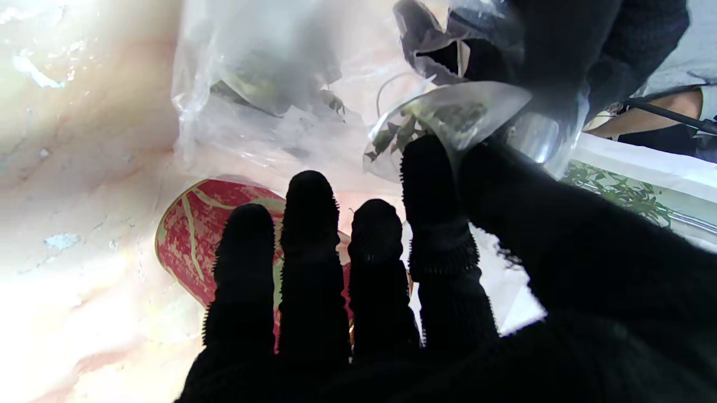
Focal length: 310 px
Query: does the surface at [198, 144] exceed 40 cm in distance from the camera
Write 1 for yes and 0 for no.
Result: 0
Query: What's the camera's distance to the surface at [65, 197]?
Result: about 17.8 cm
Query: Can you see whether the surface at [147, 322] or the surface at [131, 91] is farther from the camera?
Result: the surface at [147, 322]
